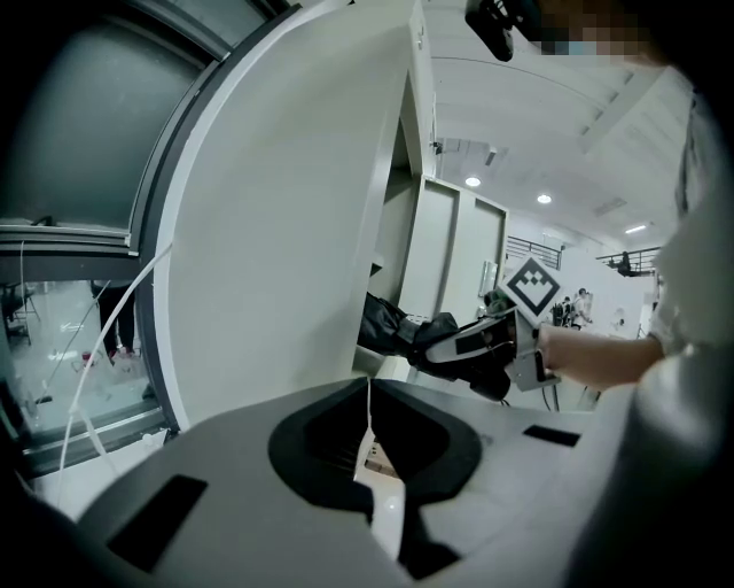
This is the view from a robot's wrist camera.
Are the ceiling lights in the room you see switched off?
No, they are on.

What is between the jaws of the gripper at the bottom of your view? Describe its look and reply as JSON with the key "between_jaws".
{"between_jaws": "a thin, pale strip-like object"}

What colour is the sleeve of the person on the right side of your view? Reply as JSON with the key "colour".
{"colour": "white"}

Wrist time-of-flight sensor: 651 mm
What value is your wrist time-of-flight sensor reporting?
651 mm

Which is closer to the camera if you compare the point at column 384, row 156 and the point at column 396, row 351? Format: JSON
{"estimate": "point at column 384, row 156"}

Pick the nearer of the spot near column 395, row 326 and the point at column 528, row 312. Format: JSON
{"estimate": "point at column 528, row 312"}

